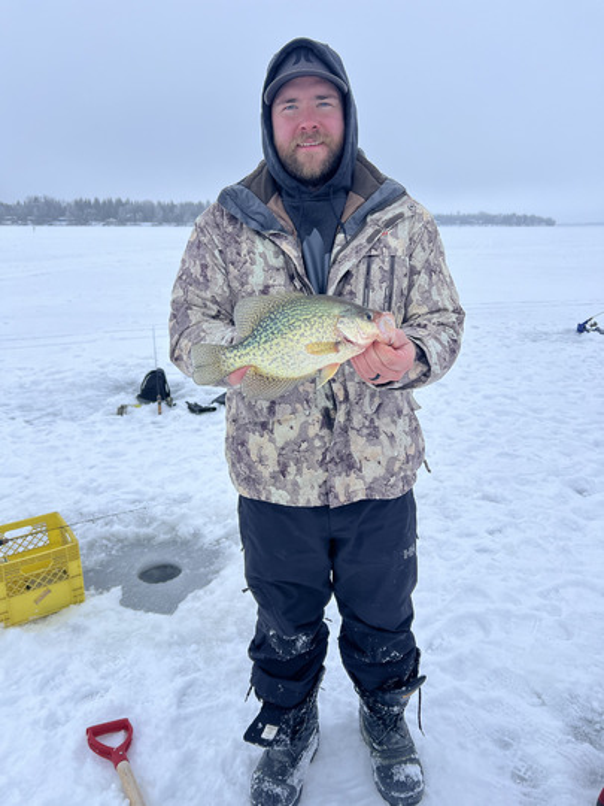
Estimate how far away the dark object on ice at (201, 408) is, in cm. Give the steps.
Opposite edges: (186, 406), (216, 410)
Real size ~ 39.9 cm
Size in the image = sqrt((216 - 186)**2 + (410 - 406)**2) = 30 px
Focal length ~ 580 px
Depth = focal length * real size / size in the image = 580 * 39.9 / 30 = 771.4 cm
